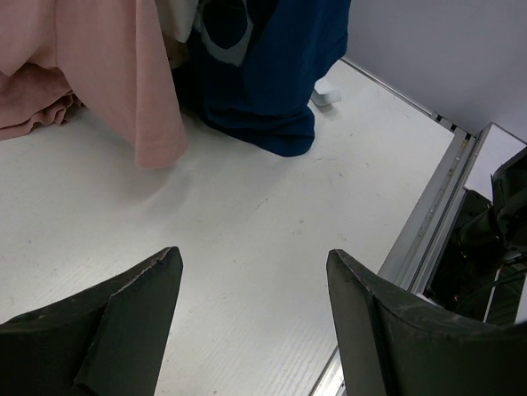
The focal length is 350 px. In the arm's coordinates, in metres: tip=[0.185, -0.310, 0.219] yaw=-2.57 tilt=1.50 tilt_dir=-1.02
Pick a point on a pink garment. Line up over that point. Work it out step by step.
Pink garment: pixel (97, 49)
Going straight down, the gripper lands at: (203, 360)
Gap right in the picture ≈ -0.125 m
Gap up in the picture ≈ 0.204 m
Picture right, in the arm's axes = (cos(yaw), sin(yaw)) = (cos(-2.57), sin(-2.57)) = (-0.841, -0.541)
Picture up, in the arm's axes = (-sin(yaw), cos(yaw)) = (0.541, -0.841)
Move = gap right * picture right + gap up * picture up = -0.125 * (-0.841, -0.541) + 0.204 * (0.541, -0.841) = (0.215, -0.104) m
Target = tip + move = (0.185, -0.310) + (0.215, -0.104) = (0.400, -0.414) m
Distance to move = sqrt(0.215^2 + (-0.104)^2) = 0.239 m
Lined up before the move (within 0.02 m)? 0.239 >= 0.02, so no
